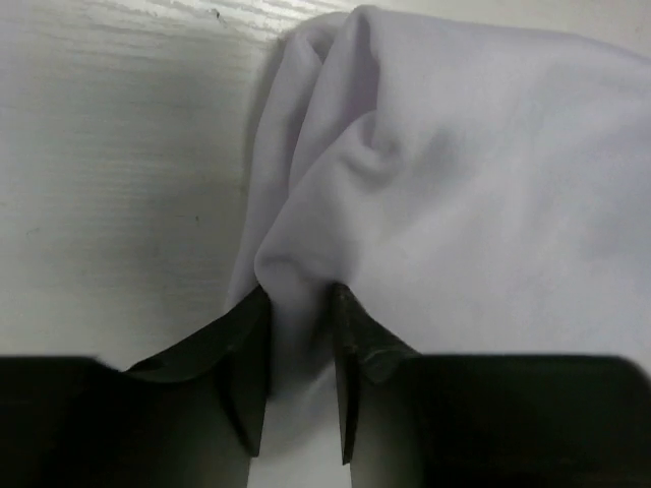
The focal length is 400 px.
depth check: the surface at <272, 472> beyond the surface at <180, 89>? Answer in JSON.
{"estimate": true}
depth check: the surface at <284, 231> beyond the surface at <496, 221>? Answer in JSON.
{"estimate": false}
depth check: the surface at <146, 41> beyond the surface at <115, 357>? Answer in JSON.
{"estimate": false}
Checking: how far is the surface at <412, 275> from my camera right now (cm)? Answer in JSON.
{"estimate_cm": 14.7}
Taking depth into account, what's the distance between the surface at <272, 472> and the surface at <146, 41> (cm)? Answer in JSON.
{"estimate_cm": 18.5}
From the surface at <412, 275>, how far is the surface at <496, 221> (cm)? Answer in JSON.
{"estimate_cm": 3.9}
